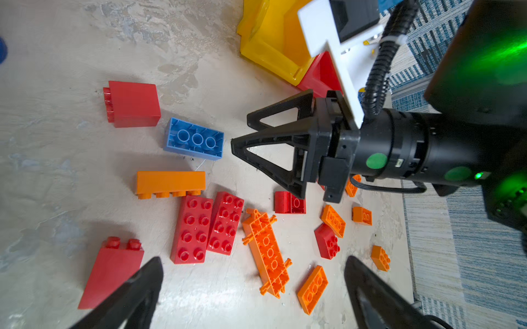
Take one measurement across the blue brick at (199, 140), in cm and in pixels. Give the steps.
Physical size ≈ 6.4 cm
Opposite edges: (166, 133), (222, 145)
Size in pixels = √((222 - 166)² + (145 - 133)²) = 57 px
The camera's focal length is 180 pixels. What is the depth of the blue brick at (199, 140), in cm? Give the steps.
Depth = focal length × physical size / size in pixels = 180 × 6.4 / 57 = 20.2 cm
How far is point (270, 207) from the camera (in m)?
0.283
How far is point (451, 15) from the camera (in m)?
0.517
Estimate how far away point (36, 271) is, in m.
0.140
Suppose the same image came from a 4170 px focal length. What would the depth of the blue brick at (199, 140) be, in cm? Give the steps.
Depth = focal length × physical size / size in pixels = 4170 × 6.4 / 57 = 468.2 cm
